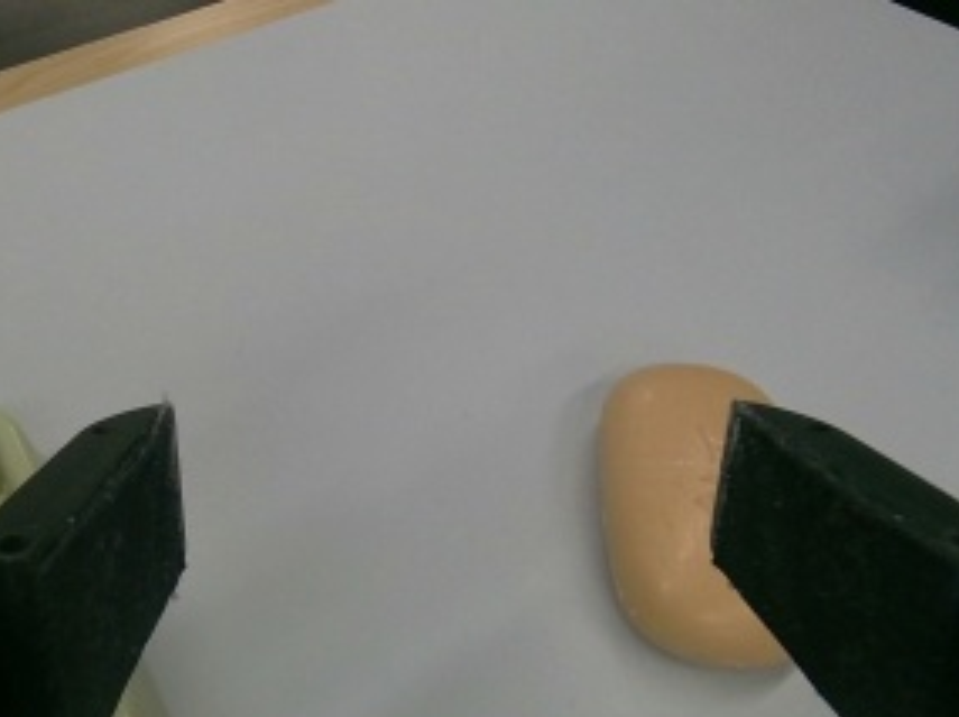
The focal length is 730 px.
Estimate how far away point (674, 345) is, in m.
0.252
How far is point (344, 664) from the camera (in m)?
0.191
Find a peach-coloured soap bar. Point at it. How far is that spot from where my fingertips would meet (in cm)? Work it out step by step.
Where the fingertips would meet: at (436, 452), depth ≈ 11.4 cm
Peach-coloured soap bar: at (667, 405), depth ≈ 21.2 cm
Ahead = object depth - fingertip depth = 21.2 - 11.4 = 9.8 cm
Right of the fingertips ≈ 7.6 cm
Down from the fingertips ≈ -0.7 cm
Distance = sqrt(ahead^2 + right^2 + down^2) = sqrt(9.8^2 + 7.6^2 + (-0.7)^2) = 12.4 cm
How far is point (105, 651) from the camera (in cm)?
7.5
